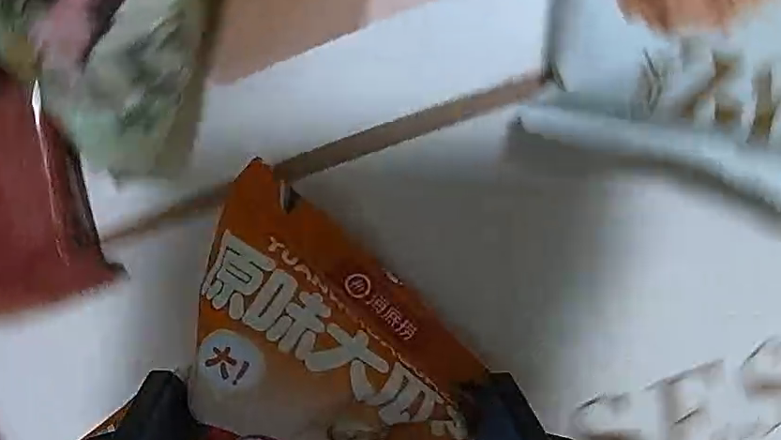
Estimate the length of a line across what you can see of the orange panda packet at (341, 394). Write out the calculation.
True span ≈ 6.1 cm
Endpoints: (194, 362), (464, 421)
Span in the image = √((464 - 194)² + (421 - 362)²) = 276 px
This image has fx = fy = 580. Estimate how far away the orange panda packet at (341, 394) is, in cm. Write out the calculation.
Depth = focal length × true span / span in the image = 580 × 6.1 / 276 = 12.8 cm
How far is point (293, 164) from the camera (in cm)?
13.1
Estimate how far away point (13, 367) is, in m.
0.176
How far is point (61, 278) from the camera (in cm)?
15.5
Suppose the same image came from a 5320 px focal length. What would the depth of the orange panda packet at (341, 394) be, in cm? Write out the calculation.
Depth = focal length × true span / span in the image = 5320 × 6.1 / 276 = 117.6 cm
